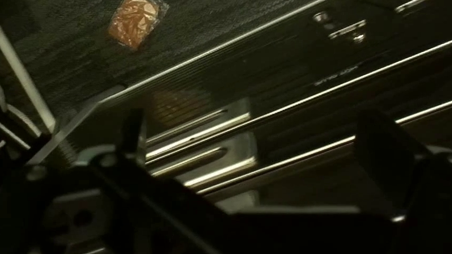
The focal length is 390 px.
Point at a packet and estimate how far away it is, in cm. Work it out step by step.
Position in the image: (136, 17)
Edge pixels: (120, 3), (153, 30)
Apparent size = sqrt((153 - 120)**2 + (30 - 3)**2) = 43 px
Actual size ~ 12.7 cm
Depth = focal length * actual size / apparent size = 390 * 12.7 / 43 = 115.2 cm
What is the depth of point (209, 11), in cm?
114.6
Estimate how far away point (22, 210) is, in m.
0.091
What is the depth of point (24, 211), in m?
0.091
